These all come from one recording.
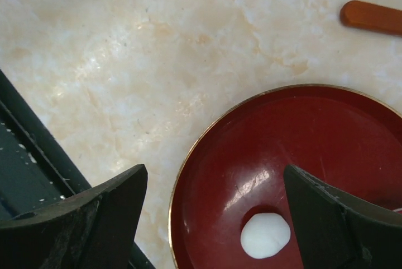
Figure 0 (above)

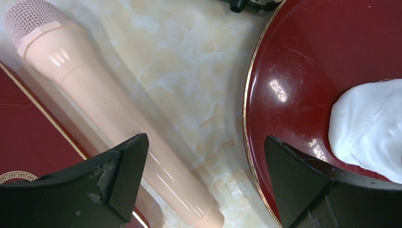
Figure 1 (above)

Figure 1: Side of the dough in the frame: right.
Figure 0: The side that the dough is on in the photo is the right.
